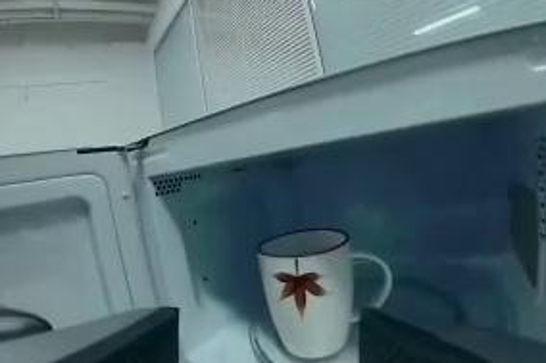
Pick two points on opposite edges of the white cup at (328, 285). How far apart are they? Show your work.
Real size ≈ 10.2 cm
Edge pixels: (313, 228), (344, 345)
Apparent size = √((344 − 313)² + (345 − 228)²) = 121 px
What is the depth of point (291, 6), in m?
1.19
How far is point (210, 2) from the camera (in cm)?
177.0
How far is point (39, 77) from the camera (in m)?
2.44
